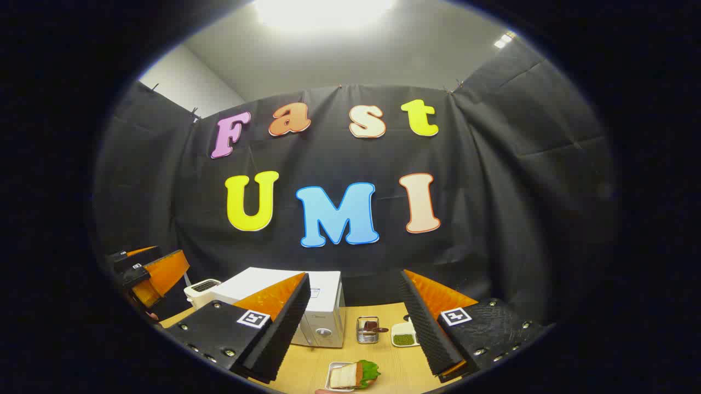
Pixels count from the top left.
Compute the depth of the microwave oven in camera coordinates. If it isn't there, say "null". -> It's about 0.36 meters away.
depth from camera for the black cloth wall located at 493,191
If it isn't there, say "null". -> Roughly 0.62 meters.
